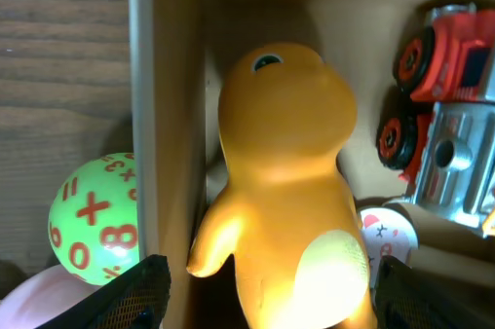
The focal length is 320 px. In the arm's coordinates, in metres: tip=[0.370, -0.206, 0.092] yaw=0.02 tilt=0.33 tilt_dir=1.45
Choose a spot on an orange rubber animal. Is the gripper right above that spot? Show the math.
Orange rubber animal: pixel (288, 170)
Going straight down, the gripper lands at: (260, 237)
Gap right in the image ≈ 0.011 m
Gap up in the image ≈ 0.026 m
Image right, in the arm's axes = (cos(yaw), sin(yaw)) = (cos(0.02), sin(0.02)) = (1.000, 0.020)
Image up, in the arm's axes = (-sin(yaw), cos(yaw)) = (-0.020, 1.000)
Move = gap right · image right + gap up · image up = 0.011 · (1.000, 0.020) + 0.026 · (-0.020, 1.000) = (0.010, 0.026) m
Target = tip + move = (0.370, -0.206) + (0.010, 0.026) = (0.380, -0.180) m
Distance to move = √(0.010² + 0.026²) = 0.028 m
Lined up (within 0.02 m)? 0.028 ≥ 0.02, so no
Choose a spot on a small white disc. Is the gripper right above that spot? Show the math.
Small white disc: pixel (388, 233)
Going straight down, the gripper lands at: (260, 237)
Gap right in the image ≈ 0.082 m
Gap up in the image ≈ -0.024 m
Image right, in the arm's axes = (cos(yaw), sin(yaw)) = (cos(0.02), sin(0.02)) = (1.000, 0.020)
Image up, in the arm's axes = (-sin(yaw), cos(yaw)) = (-0.020, 1.000)
Move = gap right · image right + gap up · image up = 0.082 · (1.000, 0.020) + (-0.024) · (-0.020, 1.000) = (0.082, -0.022) m
Target = tip + move = (0.370, -0.206) + (0.082, -0.022) = (0.452, -0.228) m
Distance to move = √(0.082² + (-0.022)²) = 0.085 m
Lined up (within 0.02 m)? 0.085 ≥ 0.02, so no
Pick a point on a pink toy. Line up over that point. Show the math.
Pink toy: pixel (41, 302)
Going straight down, the gripper lands at: (260, 237)
Gap right in the image ≈ -0.112 m
Gap up in the image ≈ -0.049 m
Image right, in the arm's axes = (cos(yaw), sin(yaw)) = (cos(0.02), sin(0.02)) = (1.000, 0.020)
Image up, in the arm's axes = (-sin(yaw), cos(yaw)) = (-0.020, 1.000)
Move = gap right · image right + gap up · image up = -0.112 · (1.000, 0.020) + (-0.049) · (-0.020, 1.000) = (-0.111, -0.051) m
Target = tip + move = (0.370, -0.206) + (-0.111, -0.051) = (0.259, -0.257) m
Distance to move = √((-0.111)² + (-0.051)²) = 0.122 m
Lined up already (within 0.02 m)? 0.122 ≥ 0.02, so no
